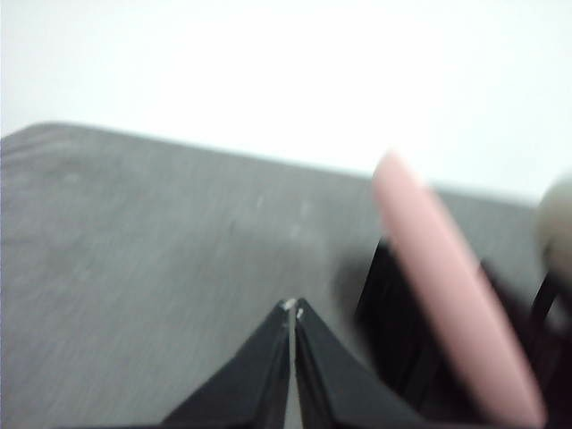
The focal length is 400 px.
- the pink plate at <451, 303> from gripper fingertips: 4.5 in
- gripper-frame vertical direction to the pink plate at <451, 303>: down
